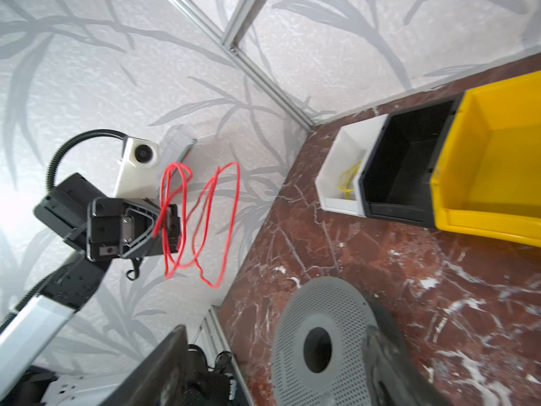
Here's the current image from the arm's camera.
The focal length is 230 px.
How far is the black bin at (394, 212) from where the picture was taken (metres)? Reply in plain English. The black bin at (394, 212) is at a depth of 0.366m.
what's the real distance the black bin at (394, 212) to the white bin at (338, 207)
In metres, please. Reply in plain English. The distance separating the black bin at (394, 212) and the white bin at (338, 207) is roughly 0.127m.
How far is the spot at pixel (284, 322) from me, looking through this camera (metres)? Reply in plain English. Relative to the camera, the spot at pixel (284, 322) sits at a depth of 0.401m.
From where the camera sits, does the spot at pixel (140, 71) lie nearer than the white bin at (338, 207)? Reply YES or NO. NO.
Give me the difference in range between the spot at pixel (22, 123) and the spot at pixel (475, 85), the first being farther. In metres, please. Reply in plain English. Subtracting the depth of the spot at pixel (475, 85) from that of the spot at pixel (22, 123) gives 0.166m.
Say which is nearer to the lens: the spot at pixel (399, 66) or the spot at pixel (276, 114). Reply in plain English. Weighing the spot at pixel (399, 66) against the spot at pixel (276, 114) for camera distance, the nearer is the spot at pixel (399, 66).
